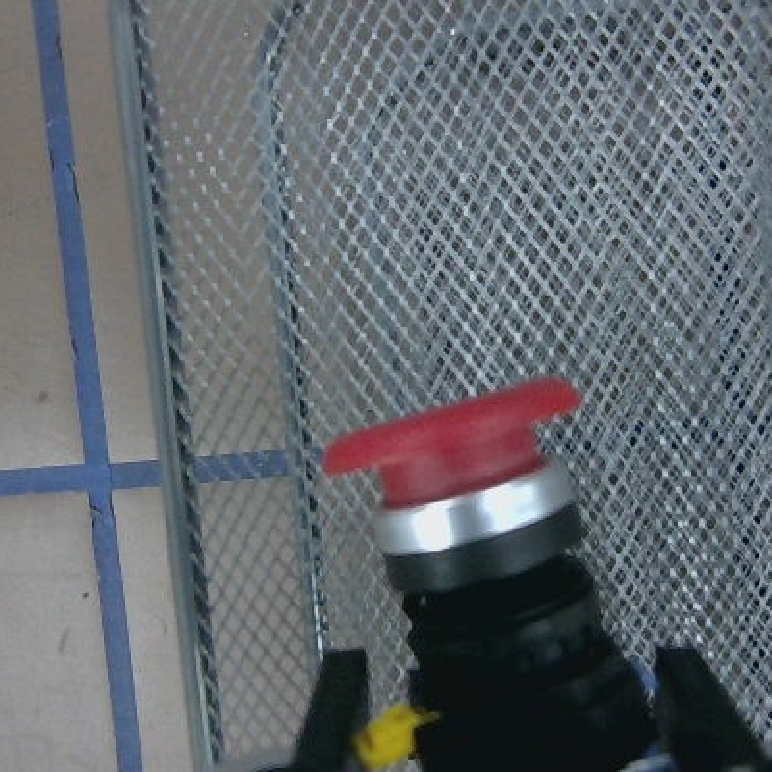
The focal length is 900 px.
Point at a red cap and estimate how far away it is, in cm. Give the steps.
Location: (474, 443)
Opposite edges: (445, 407), (469, 491)
Span in the image = sqrt((469 - 445)**2 + (491 - 407)**2) = 87 px
Actual span ~ 1.8 cm
Depth = focal length * actual span / span in the image = 900 * 1.8 / 87 = 18.6 cm
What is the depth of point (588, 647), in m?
0.18
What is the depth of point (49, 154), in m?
0.34
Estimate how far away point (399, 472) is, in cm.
16.6
